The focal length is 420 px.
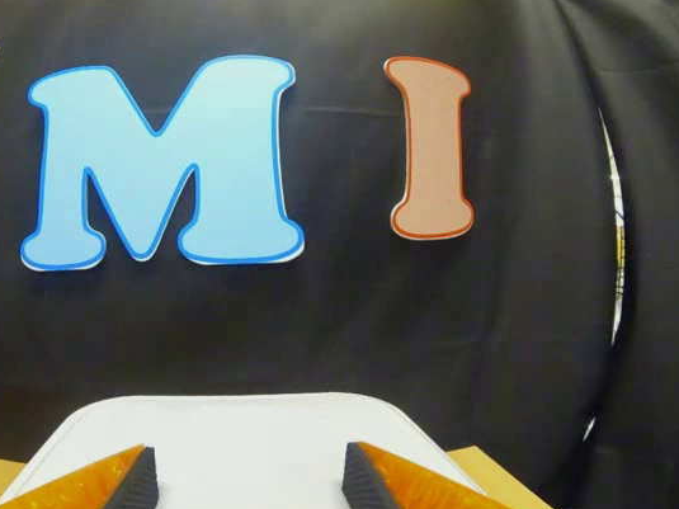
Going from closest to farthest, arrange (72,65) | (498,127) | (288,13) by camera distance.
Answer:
(72,65), (288,13), (498,127)

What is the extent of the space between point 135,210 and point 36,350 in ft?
0.79

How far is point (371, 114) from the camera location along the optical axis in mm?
502

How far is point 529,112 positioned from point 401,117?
10.26 inches

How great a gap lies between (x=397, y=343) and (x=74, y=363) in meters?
0.43

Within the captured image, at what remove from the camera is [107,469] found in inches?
4.14

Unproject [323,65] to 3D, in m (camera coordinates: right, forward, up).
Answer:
(-0.009, 0.481, 0.281)

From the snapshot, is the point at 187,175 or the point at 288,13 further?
the point at 288,13

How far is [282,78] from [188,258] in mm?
272

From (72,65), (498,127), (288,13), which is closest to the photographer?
(72,65)

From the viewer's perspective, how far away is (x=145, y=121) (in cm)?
40.6

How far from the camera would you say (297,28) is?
47.2cm

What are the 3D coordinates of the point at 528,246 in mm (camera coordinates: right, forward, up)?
(309, 607, 18)

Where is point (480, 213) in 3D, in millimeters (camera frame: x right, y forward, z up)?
(214, 584, 70)

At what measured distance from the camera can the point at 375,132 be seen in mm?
505

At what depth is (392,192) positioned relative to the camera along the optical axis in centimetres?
52.1

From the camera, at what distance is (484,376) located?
62.2 cm

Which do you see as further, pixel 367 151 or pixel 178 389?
pixel 367 151

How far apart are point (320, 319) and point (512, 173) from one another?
0.40 metres

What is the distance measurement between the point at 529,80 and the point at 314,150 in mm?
441

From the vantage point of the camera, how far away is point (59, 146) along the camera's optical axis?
0.38 meters

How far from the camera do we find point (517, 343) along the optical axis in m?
0.62

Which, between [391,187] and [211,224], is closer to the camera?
[211,224]
